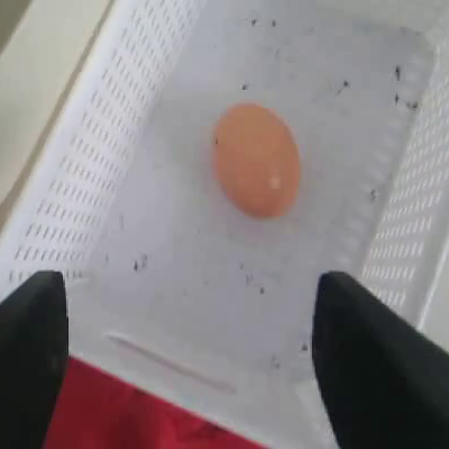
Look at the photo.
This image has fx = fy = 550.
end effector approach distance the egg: 6 inches
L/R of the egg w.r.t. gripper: Right
